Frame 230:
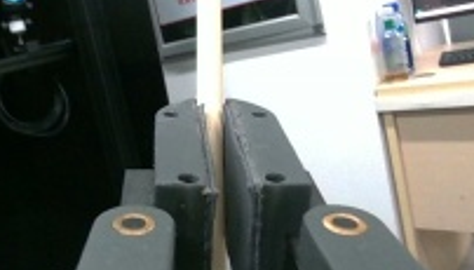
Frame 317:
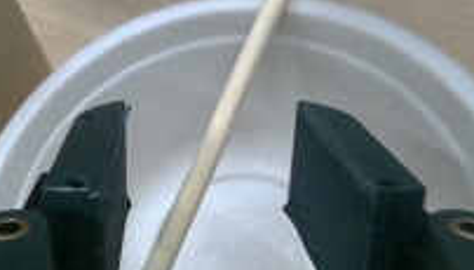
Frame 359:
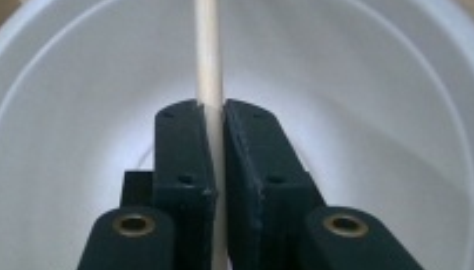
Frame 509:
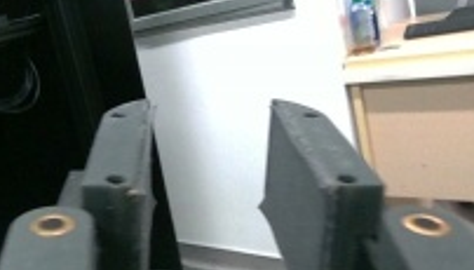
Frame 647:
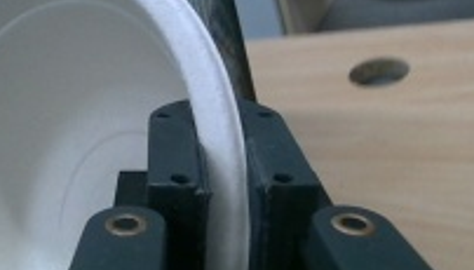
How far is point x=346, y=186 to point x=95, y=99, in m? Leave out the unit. 0.23
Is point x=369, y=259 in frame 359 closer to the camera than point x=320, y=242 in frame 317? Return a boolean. true
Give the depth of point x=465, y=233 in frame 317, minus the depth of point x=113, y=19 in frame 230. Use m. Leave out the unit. -1.52
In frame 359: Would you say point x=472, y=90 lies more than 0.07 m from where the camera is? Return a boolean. true
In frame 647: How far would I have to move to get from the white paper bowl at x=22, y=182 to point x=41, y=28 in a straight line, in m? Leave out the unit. 0.06
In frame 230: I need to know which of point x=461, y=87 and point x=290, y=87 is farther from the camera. point x=290, y=87
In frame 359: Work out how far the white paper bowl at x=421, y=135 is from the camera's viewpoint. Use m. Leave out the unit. 0.13
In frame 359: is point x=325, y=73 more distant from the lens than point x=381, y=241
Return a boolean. true
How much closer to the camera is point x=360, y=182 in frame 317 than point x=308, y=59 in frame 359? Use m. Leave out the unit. 0.07
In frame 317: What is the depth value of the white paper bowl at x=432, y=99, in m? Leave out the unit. 0.13
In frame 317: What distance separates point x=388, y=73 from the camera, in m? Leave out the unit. 0.14
